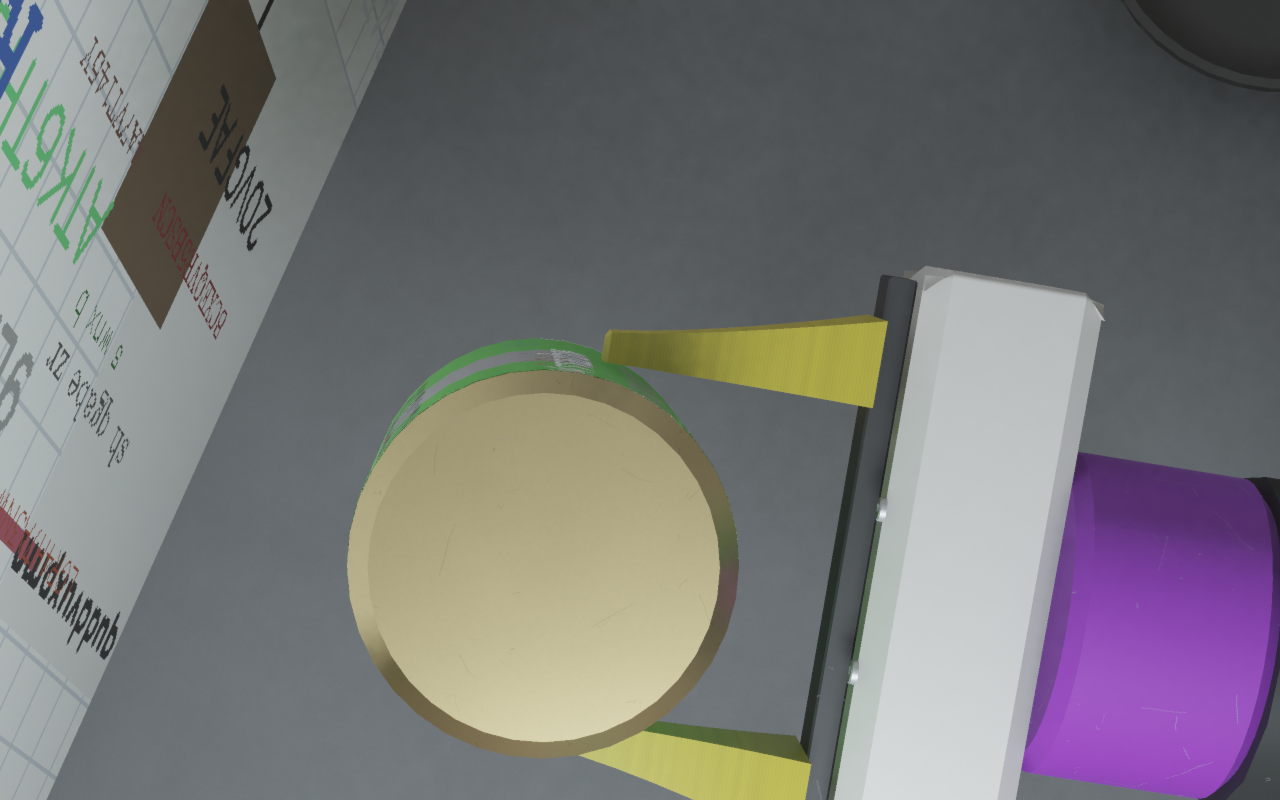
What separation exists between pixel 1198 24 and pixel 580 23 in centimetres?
18.7

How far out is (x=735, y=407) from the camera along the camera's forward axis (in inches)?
30.72

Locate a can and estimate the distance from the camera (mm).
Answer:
[541,552], 501 mm

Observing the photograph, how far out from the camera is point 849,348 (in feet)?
1.785

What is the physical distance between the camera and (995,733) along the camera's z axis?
1.789 ft

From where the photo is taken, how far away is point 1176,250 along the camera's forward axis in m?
0.793

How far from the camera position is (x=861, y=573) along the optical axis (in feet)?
1.815

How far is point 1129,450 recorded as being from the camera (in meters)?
0.775

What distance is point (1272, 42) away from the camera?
2.644 feet

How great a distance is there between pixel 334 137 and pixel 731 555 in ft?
1.080

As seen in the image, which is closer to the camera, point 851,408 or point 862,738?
point 862,738

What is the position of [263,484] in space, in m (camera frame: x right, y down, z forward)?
(-0.109, 0.025, 0.776)

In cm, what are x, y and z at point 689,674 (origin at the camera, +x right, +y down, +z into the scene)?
(0.9, 5.2, 50.6)

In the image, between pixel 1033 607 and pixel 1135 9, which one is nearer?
pixel 1033 607

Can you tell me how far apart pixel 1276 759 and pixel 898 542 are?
0.287ft

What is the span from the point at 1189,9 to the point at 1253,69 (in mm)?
29

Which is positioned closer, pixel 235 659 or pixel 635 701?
pixel 635 701

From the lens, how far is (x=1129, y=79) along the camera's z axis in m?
0.809
